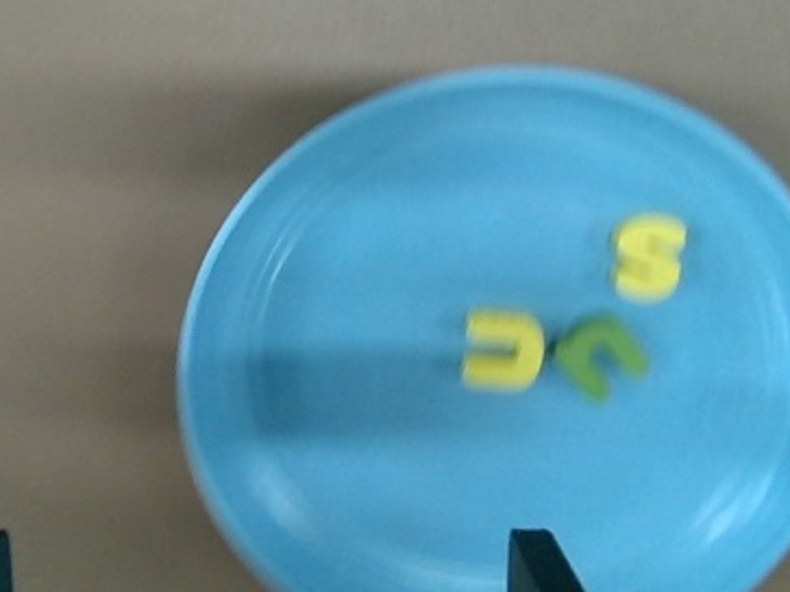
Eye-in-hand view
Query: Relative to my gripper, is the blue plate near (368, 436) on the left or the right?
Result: Right.
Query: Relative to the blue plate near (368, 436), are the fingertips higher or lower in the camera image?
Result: Lower.
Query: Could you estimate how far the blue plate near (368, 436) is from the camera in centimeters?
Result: ~27.8 centimetres.
